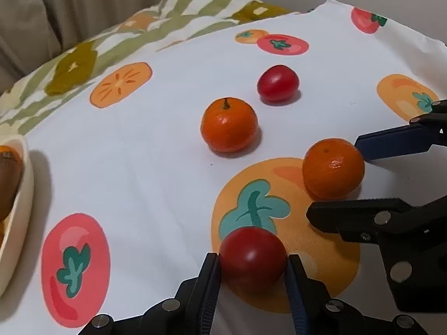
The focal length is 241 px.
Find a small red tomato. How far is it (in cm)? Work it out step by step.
Pixel: (253, 259)
Endpoints: (221, 267), (287, 254)
Size in pixels = √((287 - 221)² + (267 - 254)²) = 67 px
True size ≈ 3.2 cm
Depth = focal length · true size / size in pixels = 241 · 3.2 / 67 = 11.5 cm
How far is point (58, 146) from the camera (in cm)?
18.5
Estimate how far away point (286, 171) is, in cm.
15.5
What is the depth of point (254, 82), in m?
0.202
